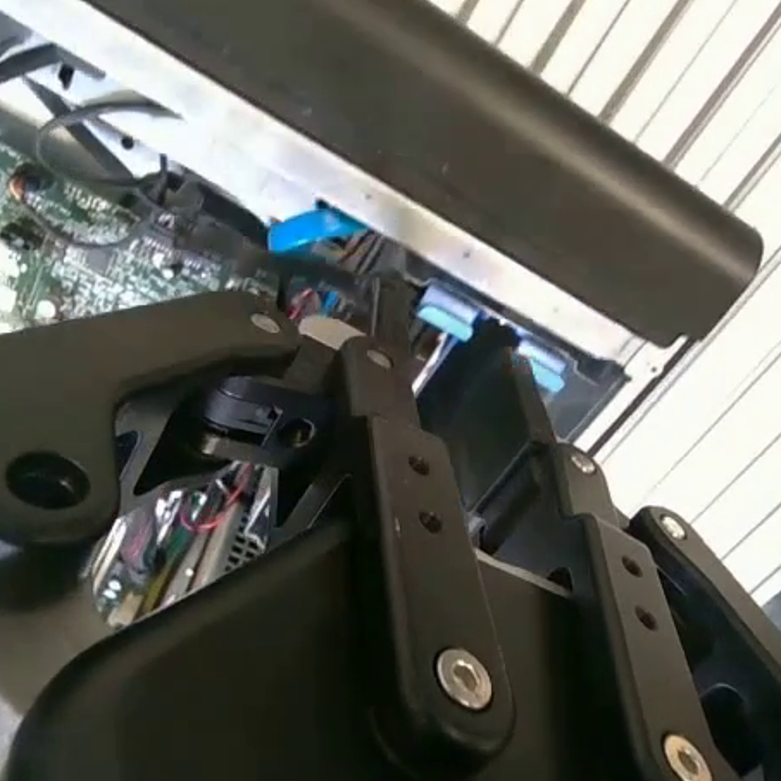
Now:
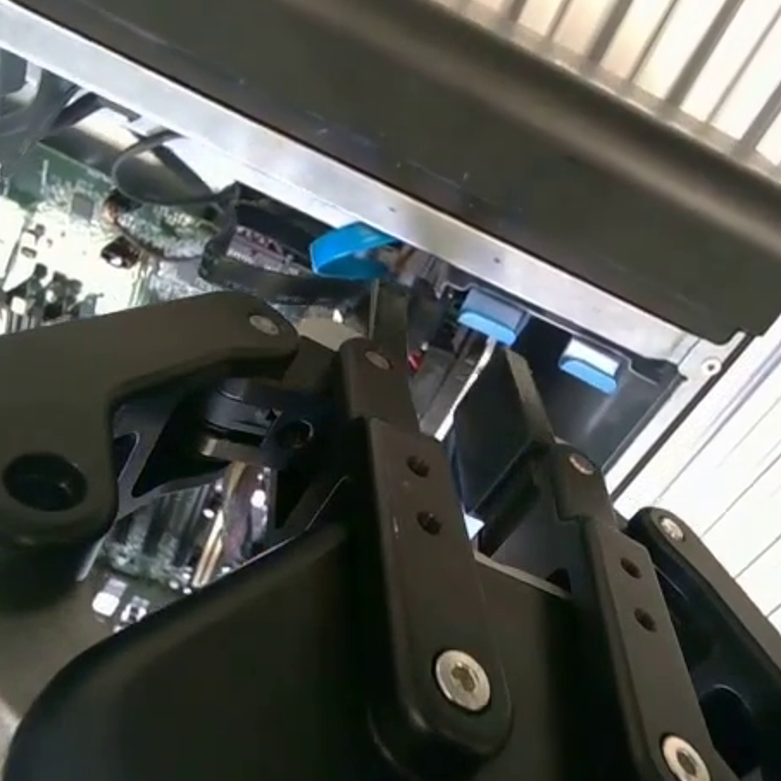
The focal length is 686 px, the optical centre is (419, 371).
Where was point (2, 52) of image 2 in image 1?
out of view
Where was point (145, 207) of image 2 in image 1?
[55, 188]
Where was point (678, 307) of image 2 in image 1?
[630, 311]
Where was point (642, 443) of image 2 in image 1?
[583, 442]
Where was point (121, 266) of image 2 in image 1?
[22, 249]
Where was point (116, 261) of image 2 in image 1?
[17, 242]
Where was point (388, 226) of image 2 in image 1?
[362, 214]
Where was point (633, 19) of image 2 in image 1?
[566, 51]
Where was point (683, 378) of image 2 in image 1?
[628, 379]
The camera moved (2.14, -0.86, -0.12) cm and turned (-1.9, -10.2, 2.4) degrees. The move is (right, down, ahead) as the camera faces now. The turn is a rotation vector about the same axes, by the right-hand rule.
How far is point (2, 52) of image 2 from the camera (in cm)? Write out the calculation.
Match in image 1: out of view, so can't triangulate
Depth by eye ≈ 16.5 cm
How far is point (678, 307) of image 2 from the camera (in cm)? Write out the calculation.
Match in image 1: (630, 311)
Lens distortion: small
Corrected for the turn = (630, 311) rotated by (1.9, 10.2, -2.4) degrees = (771, 270)
Shift in x = 771 − 678 = 93 px
Pixels from centre = 771 − 419 = 352 px
Depth = (focal length × move right − pixels from centre × move ahead) / shift = (686 × 2.14 − 352 × (-0.12)) / 93 = (1468.04 − (-42.24)) / 93 = 1510.28 / 93 = 16.2 cm
